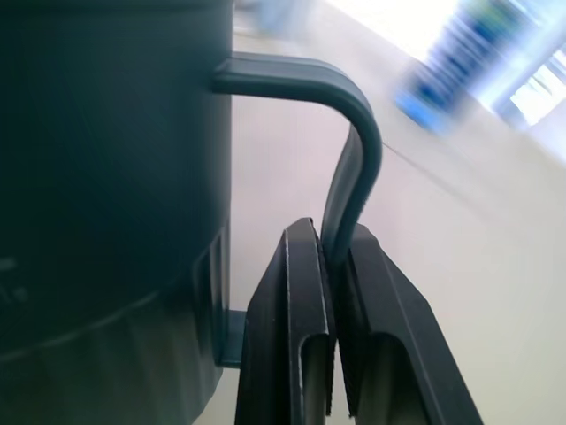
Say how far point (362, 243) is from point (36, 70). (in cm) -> Roughly 6.2 cm
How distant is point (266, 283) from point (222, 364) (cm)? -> Roughly 4.2 cm
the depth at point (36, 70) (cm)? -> Roughly 4.6 cm
